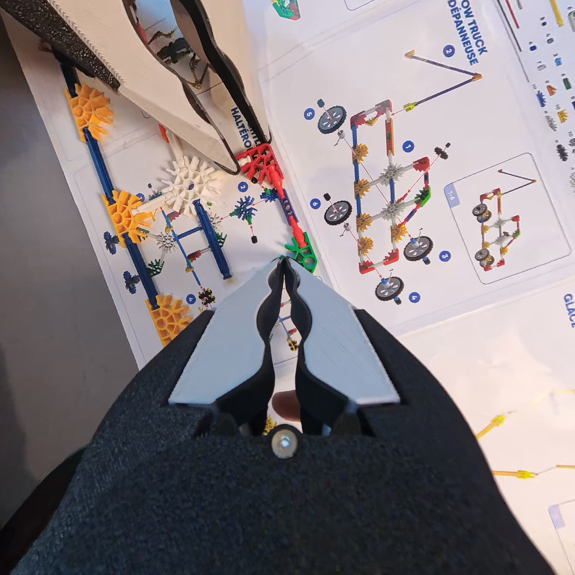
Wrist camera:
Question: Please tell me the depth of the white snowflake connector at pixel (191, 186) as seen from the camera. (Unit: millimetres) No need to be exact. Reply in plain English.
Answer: I'd say 162 mm.

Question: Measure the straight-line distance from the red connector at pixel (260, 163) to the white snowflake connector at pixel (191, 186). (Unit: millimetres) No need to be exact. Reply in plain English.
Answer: ~49 mm

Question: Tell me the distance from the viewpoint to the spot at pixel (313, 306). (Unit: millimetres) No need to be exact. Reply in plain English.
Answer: Roughly 98 mm.

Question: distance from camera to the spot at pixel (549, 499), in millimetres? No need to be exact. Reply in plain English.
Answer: 146 mm.

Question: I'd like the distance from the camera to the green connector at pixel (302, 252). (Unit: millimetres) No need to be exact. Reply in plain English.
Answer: 155 mm, roughly.

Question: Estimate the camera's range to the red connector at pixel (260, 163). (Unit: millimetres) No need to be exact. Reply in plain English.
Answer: I'd estimate 157 mm.

